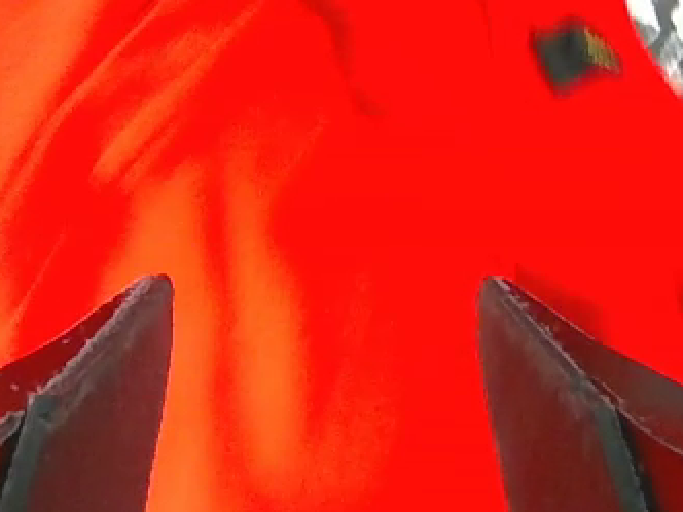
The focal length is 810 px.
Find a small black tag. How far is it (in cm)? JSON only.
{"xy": [572, 52], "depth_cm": 19.4}
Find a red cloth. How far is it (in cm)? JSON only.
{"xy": [202, 42], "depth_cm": 19.0}
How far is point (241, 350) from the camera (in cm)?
19.8
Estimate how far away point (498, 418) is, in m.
0.13
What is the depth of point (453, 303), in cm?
20.3
